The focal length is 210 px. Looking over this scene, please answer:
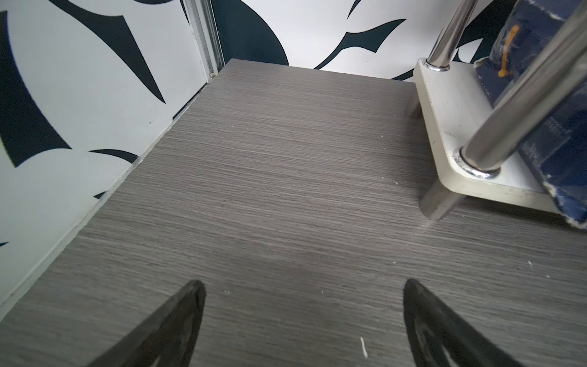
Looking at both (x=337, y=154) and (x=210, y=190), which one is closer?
(x=210, y=190)

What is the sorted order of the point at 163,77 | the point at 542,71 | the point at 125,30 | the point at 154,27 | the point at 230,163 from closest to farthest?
1. the point at 542,71
2. the point at 230,163
3. the point at 125,30
4. the point at 154,27
5. the point at 163,77

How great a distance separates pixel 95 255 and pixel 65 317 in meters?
0.040

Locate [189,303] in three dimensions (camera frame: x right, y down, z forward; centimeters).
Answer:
(-4.7, 5.1, 8.7)

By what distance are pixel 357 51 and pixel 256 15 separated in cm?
19.6

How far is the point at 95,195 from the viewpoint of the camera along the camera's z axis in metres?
0.257

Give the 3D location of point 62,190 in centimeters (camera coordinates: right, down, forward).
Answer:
(-26.1, 1.5, 22.4)

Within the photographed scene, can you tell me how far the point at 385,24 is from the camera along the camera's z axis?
354mm

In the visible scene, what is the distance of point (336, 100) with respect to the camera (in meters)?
0.326

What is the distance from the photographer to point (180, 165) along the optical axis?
0.229 m

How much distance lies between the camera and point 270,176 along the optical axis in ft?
0.736

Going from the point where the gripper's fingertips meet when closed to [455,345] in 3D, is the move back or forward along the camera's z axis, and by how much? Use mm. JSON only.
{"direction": "back", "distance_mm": 36}

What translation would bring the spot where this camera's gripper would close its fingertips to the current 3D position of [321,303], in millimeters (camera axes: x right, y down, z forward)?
(15, 37, 57)

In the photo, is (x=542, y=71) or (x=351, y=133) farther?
(x=351, y=133)

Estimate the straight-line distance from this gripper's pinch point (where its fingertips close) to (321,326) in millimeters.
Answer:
69

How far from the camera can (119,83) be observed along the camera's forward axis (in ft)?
0.874

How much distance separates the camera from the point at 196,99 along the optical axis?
31.0 cm

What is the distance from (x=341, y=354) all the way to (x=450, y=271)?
108mm

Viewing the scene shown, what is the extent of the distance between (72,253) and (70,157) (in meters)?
0.120

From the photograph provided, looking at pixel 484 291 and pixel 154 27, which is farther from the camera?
pixel 154 27

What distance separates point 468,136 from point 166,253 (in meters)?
0.268

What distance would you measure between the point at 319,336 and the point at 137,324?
12.4 cm

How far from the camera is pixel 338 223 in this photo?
192 mm

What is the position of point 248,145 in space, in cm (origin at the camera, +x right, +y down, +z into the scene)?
(-6.6, -3.5, 25.5)

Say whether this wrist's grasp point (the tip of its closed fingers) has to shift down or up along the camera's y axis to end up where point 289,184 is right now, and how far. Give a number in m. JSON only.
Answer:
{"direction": "up", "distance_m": 0.042}

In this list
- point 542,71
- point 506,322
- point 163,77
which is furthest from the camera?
point 163,77

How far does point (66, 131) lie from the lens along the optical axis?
0.720 feet
